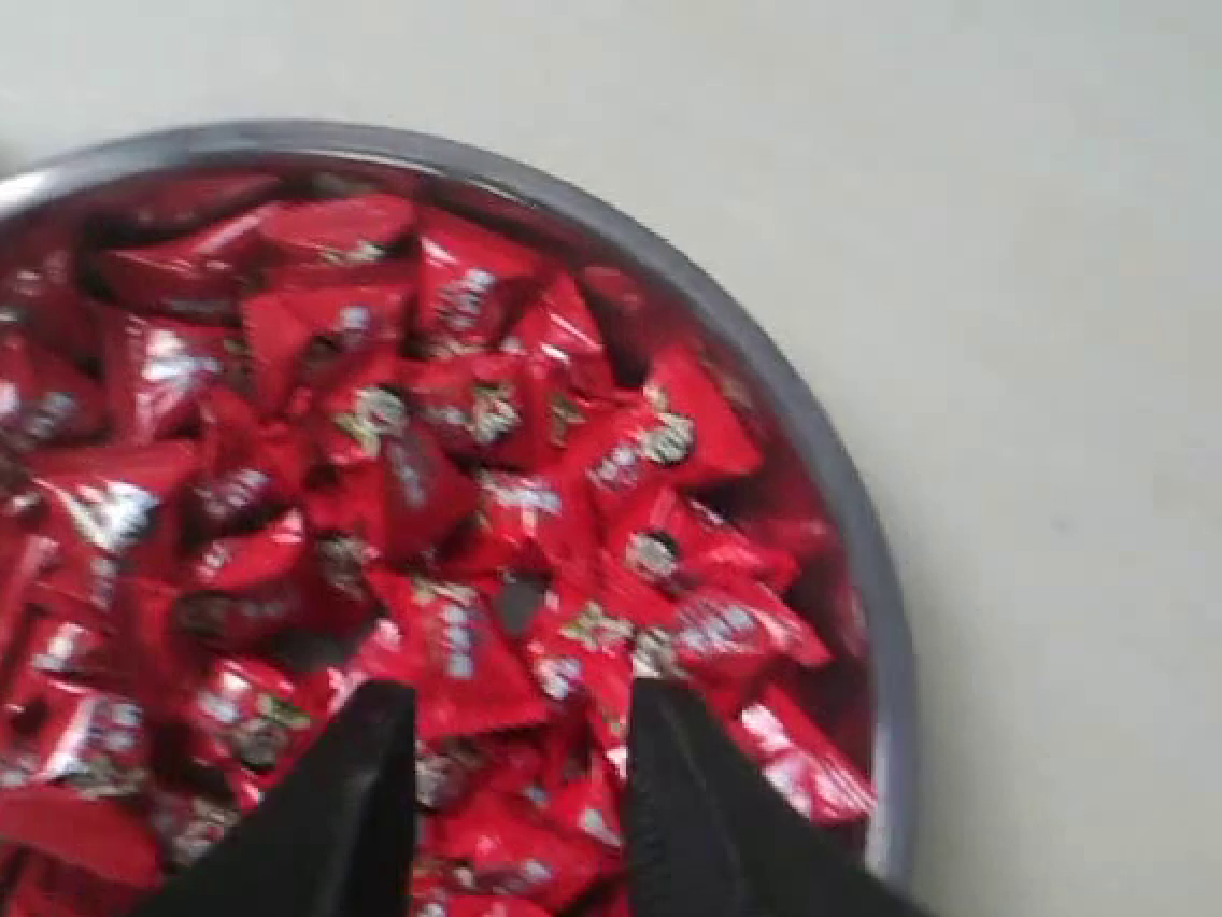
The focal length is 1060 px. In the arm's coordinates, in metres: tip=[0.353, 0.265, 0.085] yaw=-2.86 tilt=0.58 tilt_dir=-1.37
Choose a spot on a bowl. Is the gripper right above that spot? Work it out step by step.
Bowl: pixel (498, 192)
Going straight down, the gripper lands at: (494, 737)
Offset right in the image ≈ -0.002 m
Offset up in the image ≈ 0.108 m
Image right, in the arm's axes = (cos(yaw), sin(yaw)) = (cos(-2.86), sin(-2.86)) = (-0.961, -0.278)
Image up, in the arm's axes = (-sin(yaw), cos(yaw)) = (0.278, -0.961)
Move = offset right × image right + offset up × image up = -0.002 × (-0.961, -0.278) + 0.108 × (0.278, -0.961) = (0.032, -0.103) m
New position = tip + move = (0.353, 0.265) + (0.032, -0.103) = (0.385, 0.162) m
Length of the move = √(0.032² + (-0.103)²) = 0.108 m
Lined up (within 0.02 m)? 0.108 ≥ 0.02, so no
